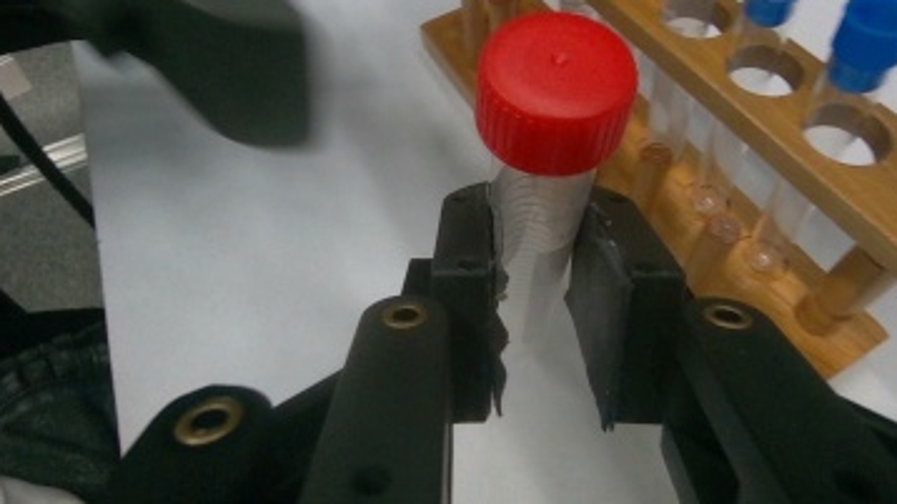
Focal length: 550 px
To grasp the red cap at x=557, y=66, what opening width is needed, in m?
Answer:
roughly 0.016 m
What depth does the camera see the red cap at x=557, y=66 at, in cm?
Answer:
About 5.6 cm.
